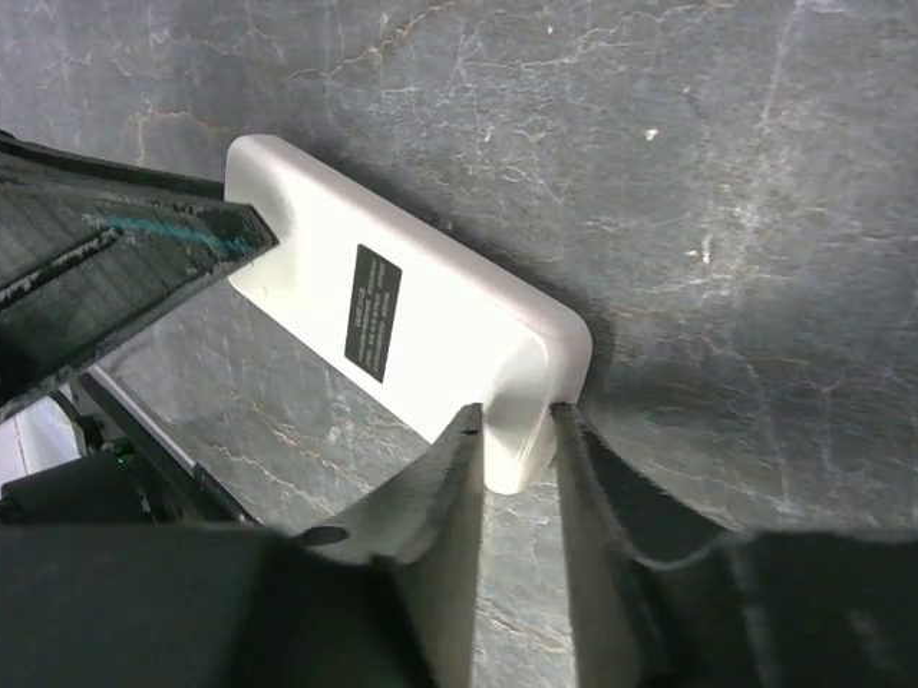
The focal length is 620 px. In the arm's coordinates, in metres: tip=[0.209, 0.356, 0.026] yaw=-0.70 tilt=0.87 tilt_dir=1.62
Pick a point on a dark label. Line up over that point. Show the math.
Dark label: at (379, 275)
Going straight down, the gripper lands at: (520, 417)
Gap right in the image ~ -0.045 m
Gap up in the image ~ 0.030 m
Image right, in the arm's axes = (cos(yaw), sin(yaw)) = (cos(-0.70), sin(-0.70)) = (0.765, -0.644)
Image up, in the arm's axes = (-sin(yaw), cos(yaw)) = (0.644, 0.765)
Move = gap right * image right + gap up * image up = -0.045 * (0.765, -0.644) + 0.030 * (0.644, 0.765) = (-0.015, 0.052) m
Goal = tip + move = (0.209, 0.356) + (-0.015, 0.052) = (0.194, 0.408) m
Distance to move = sqrt((-0.015)**2 + 0.052**2) = 0.054 m
Lined up already (within 0.02 m)? 0.054 >= 0.02, so no
